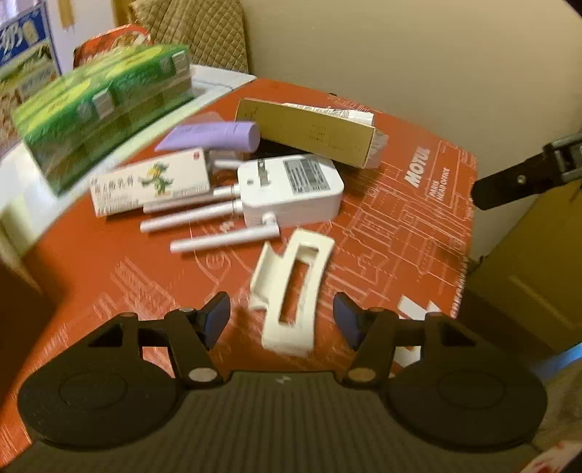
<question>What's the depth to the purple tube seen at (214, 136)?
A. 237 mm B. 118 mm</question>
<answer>A.</answer>
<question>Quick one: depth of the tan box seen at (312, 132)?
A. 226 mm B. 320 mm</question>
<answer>A.</answer>
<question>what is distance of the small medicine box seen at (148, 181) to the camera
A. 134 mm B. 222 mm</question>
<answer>B.</answer>
